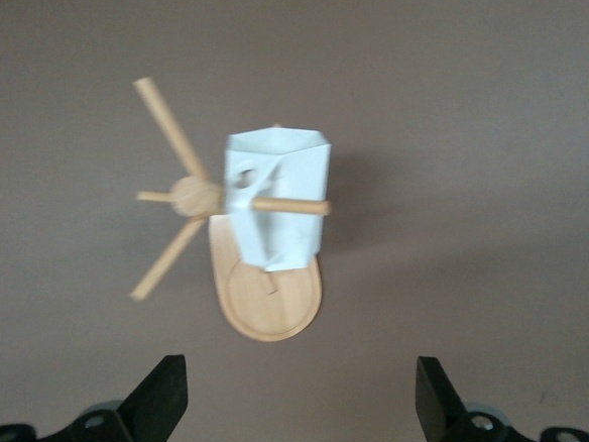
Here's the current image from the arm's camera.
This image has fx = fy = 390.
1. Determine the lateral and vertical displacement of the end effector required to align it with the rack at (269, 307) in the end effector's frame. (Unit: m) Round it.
left by 0.07 and down by 0.07
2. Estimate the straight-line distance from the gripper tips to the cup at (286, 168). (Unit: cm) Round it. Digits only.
15
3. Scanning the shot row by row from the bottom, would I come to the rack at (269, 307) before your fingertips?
no
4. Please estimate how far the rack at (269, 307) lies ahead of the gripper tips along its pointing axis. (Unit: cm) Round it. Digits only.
36
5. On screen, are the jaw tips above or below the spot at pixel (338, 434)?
above
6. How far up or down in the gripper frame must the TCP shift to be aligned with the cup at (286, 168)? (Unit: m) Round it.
up by 0.10
